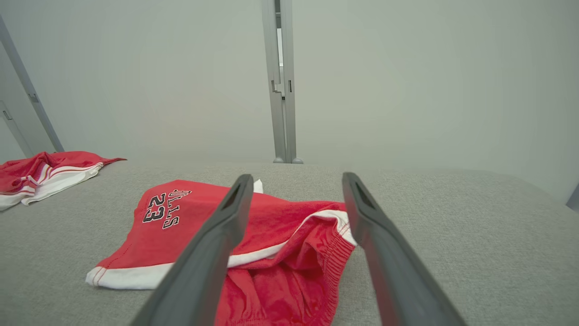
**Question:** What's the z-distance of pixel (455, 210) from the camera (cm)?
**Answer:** 31.1

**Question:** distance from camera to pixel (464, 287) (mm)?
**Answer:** 211

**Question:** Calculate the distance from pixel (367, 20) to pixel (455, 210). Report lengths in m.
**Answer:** 0.509

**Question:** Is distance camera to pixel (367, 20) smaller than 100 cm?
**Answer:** yes

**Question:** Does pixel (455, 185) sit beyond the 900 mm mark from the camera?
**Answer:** no

